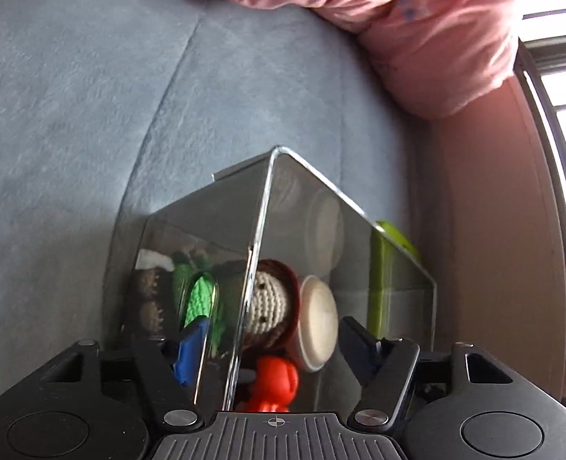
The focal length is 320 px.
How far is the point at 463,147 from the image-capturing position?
25.89 inches

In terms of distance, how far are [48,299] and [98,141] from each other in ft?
0.384

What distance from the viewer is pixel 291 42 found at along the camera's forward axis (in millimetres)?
429

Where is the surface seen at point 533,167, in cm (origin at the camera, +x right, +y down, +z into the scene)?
(53.6, -14.3, 53.2)

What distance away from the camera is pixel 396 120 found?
0.683 m

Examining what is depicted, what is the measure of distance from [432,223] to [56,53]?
69.0 centimetres

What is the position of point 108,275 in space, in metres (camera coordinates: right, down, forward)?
(-0.119, 0.030, 0.198)

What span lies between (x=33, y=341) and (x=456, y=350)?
21.7 cm

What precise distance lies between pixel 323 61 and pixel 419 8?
0.209 m

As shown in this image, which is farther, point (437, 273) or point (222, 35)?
point (437, 273)

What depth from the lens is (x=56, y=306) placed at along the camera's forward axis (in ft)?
0.538

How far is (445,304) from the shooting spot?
23.42 inches

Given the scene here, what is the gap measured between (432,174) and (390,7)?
377 mm

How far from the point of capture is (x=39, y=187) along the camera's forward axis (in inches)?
6.48

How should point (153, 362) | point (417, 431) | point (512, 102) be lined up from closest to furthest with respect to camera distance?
point (417, 431) < point (153, 362) < point (512, 102)

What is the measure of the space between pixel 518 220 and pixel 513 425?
0.666 m

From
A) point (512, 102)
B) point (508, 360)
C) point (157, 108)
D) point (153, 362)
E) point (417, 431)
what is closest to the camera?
point (417, 431)

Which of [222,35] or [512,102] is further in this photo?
[512,102]

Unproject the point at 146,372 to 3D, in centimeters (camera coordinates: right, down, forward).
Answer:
(-3.6, 3.7, 7.4)

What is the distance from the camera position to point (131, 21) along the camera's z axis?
23.2 cm

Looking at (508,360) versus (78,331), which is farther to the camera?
(508,360)

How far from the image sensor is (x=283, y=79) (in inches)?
15.60

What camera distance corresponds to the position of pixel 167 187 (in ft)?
0.818
